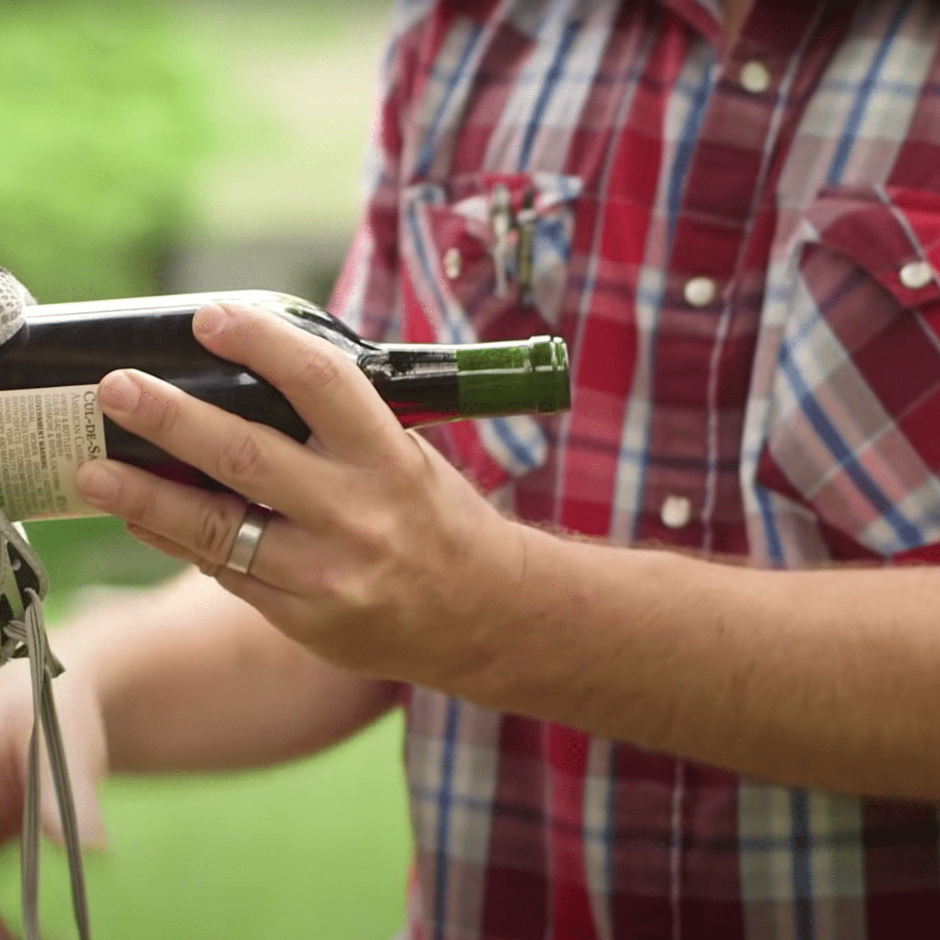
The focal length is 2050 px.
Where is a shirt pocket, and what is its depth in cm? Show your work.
Location: (487, 291)
Endpoints: (487, 173), (487, 489)
Span in pixels = 489 - 173 = 316 px
True span ~ 15.3 cm
Depth = focal length * true span / span in pixels = 2050 * 15.3 / 316 = 99.3 cm
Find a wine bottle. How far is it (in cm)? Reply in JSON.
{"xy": [160, 342], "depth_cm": 68.3}
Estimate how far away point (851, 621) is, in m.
0.81
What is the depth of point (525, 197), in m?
0.99
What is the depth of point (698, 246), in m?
0.95
